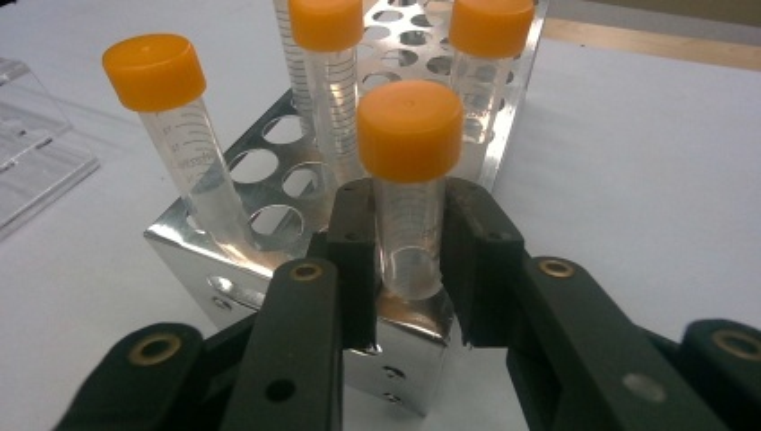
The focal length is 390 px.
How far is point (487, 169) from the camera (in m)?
0.13
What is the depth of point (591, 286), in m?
0.07
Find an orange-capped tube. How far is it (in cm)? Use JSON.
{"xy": [410, 110], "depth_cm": 6.6}
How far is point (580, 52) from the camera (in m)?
0.35
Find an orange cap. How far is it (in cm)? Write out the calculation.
Position in the image: (151, 65)
Edges: (113, 86), (197, 58)
Apparent size = sqrt((197 - 113)^2 + (86 - 58)^2) = 89 px
True size: about 2.0 cm
Depth = focal length * true size / apparent size = 390 * 2.0 / 89 = 8.8 cm
